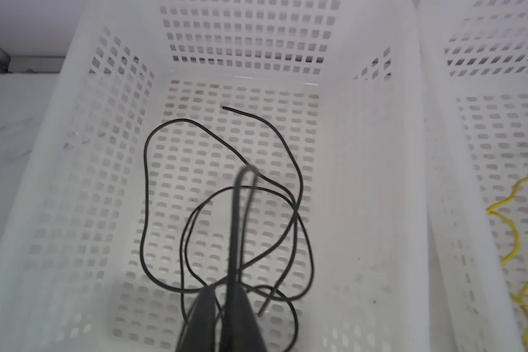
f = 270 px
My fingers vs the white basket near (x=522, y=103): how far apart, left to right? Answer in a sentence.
The lateral move that lines the hand up with the white basket near (x=522, y=103) is 29.6 cm right.

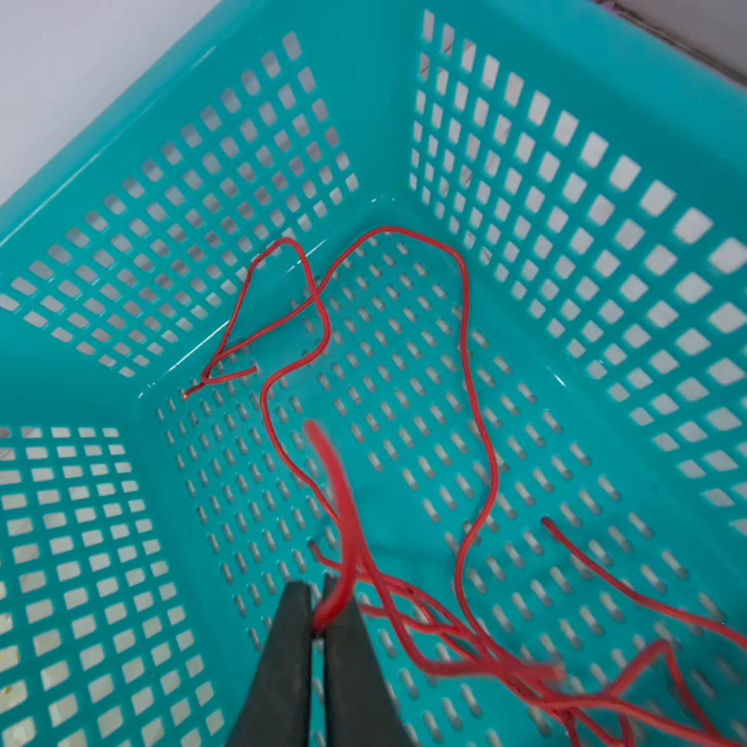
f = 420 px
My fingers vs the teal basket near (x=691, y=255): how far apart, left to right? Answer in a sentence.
The lateral move that lines the hand up with the teal basket near (x=691, y=255) is 10.0 cm right.

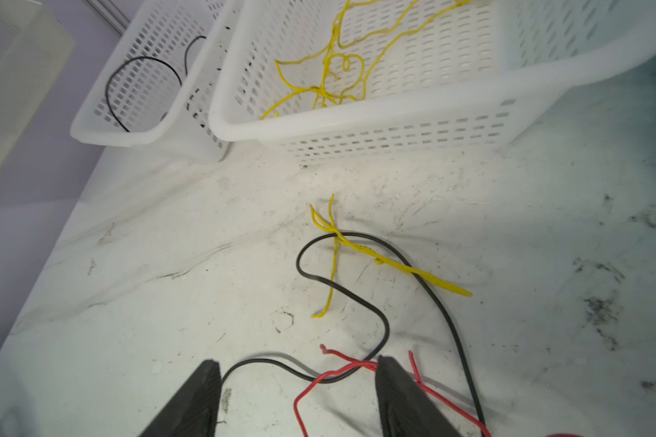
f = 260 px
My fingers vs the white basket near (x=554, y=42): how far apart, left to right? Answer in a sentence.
The lateral move that lines the hand up with the white basket near (x=554, y=42) is 17.1 cm right.

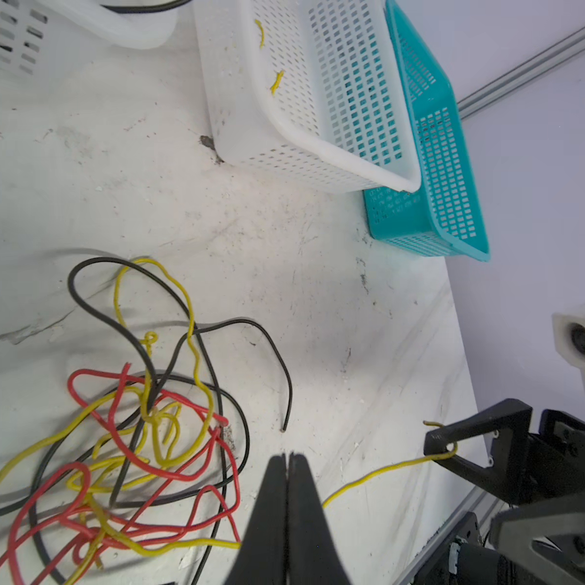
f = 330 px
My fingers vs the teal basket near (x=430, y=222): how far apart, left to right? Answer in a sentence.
The lateral move that lines the hand up with the teal basket near (x=430, y=222) is 17.5 cm right.

